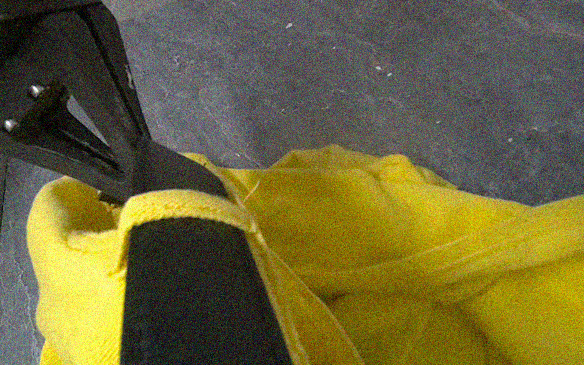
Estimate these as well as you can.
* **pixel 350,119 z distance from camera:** 37.9 cm
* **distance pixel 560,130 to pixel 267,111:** 25.8 cm
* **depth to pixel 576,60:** 39.1 cm
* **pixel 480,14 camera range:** 43.8 cm
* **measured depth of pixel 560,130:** 35.3 cm
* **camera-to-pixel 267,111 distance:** 39.5 cm
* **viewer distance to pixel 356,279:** 25.4 cm
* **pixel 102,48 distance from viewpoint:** 14.0 cm
